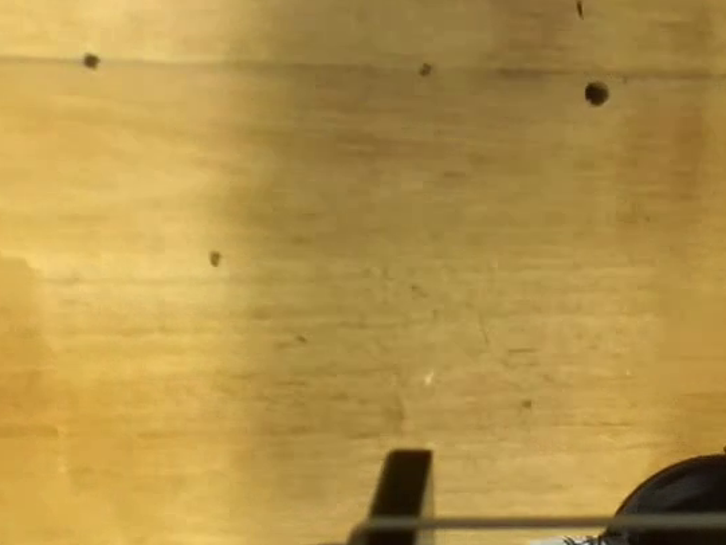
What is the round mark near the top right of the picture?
A dark spot or hole

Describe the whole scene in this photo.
A yellowish wooden surface with horizontal grain fills most of the view, with a few dark spots and a thin dark line running across near the top. At the bottom there is a dark, narrow upright piece crossed by a thin pale strip, and a black rounded object sits in the lower right corner.

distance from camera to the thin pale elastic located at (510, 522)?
Roughly 42.5 cm from the viewpoint.

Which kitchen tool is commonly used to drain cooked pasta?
A colander

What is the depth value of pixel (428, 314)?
That's 41.4 cm.

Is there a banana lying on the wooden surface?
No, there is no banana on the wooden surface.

